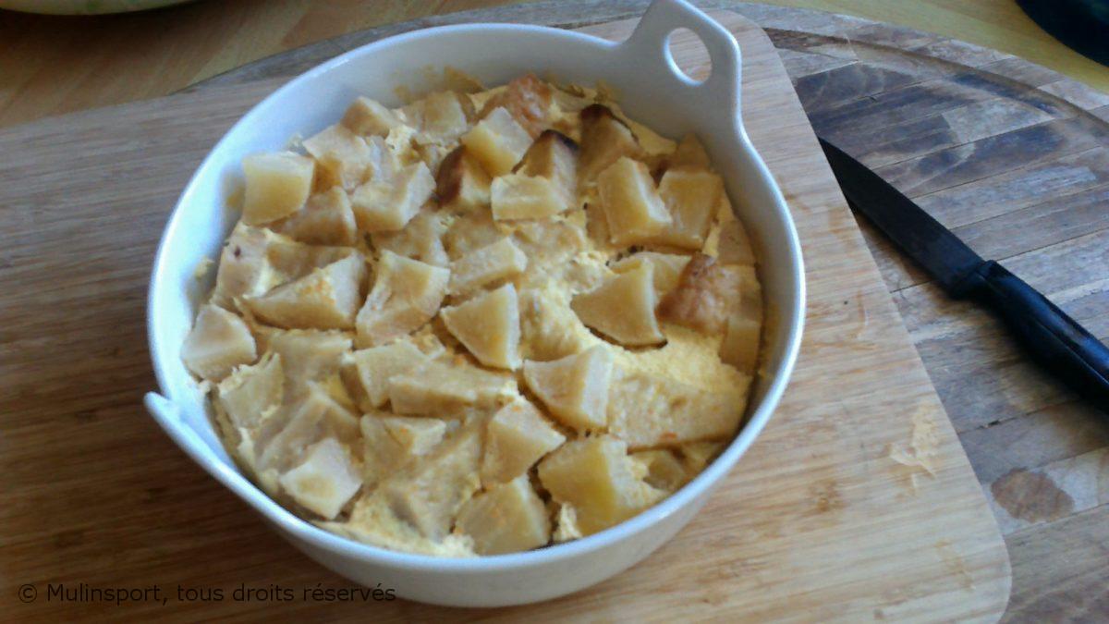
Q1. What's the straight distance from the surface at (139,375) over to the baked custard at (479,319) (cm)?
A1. 13.3 centimetres

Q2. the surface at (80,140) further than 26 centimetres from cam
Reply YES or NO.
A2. YES

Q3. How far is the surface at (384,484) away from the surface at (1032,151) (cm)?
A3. 32.2 centimetres

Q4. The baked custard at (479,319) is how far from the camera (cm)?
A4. 37.5 centimetres

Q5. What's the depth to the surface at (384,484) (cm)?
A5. 34.9 centimetres

